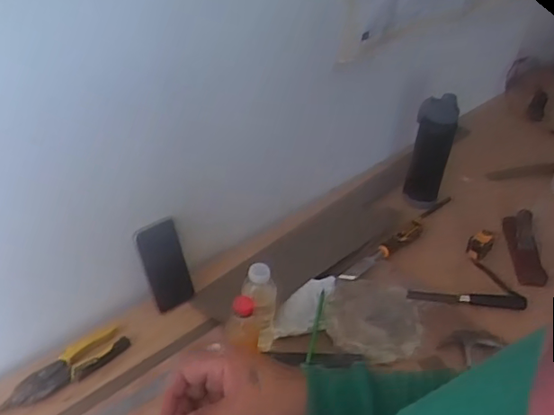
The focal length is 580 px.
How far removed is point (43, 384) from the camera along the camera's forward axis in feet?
3.022

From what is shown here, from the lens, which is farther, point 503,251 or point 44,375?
point 503,251

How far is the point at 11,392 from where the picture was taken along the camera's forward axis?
906 millimetres

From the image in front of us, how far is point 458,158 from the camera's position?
143.9 cm

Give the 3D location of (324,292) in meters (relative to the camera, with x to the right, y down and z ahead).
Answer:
(0.086, 0.155, 1.057)

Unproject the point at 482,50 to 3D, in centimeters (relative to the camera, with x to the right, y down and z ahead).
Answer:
(57.0, -43.5, 160.6)

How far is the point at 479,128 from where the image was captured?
1524mm

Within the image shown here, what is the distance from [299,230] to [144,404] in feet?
1.626

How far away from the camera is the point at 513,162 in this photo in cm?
147.5

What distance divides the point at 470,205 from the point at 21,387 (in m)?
1.004

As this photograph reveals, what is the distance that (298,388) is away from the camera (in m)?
0.462

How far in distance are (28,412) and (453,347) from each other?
0.712 m

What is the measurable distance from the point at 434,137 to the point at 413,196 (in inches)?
6.47

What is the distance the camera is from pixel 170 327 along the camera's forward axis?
3.400 ft

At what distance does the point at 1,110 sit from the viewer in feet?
2.356

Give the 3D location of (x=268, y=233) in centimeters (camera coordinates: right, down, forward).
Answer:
(-1.8, 5.6, 122.1)

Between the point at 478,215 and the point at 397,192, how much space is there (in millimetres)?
197

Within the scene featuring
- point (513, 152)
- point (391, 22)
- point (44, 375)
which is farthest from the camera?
point (513, 152)

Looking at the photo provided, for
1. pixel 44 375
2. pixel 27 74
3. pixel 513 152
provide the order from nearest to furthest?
pixel 27 74
pixel 44 375
pixel 513 152

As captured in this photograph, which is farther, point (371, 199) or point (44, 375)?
point (371, 199)

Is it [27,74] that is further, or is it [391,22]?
[391,22]

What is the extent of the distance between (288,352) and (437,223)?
501mm

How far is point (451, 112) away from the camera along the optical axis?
1182 mm
